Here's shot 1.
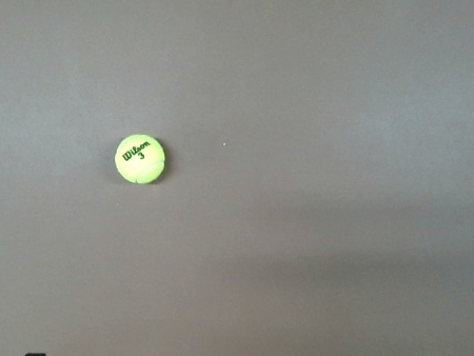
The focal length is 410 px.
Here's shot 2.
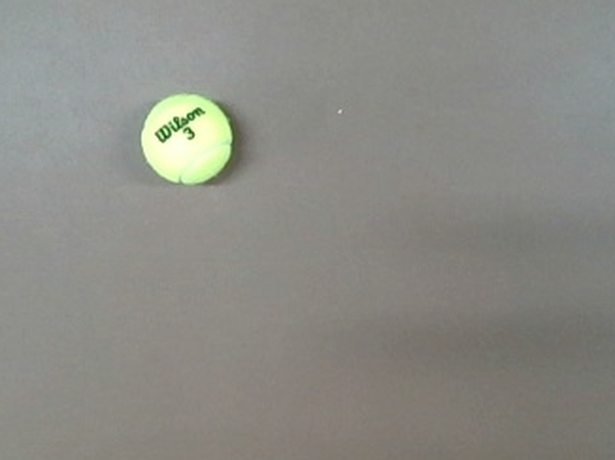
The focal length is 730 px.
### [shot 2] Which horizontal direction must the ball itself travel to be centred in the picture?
right

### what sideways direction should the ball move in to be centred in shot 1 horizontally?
right

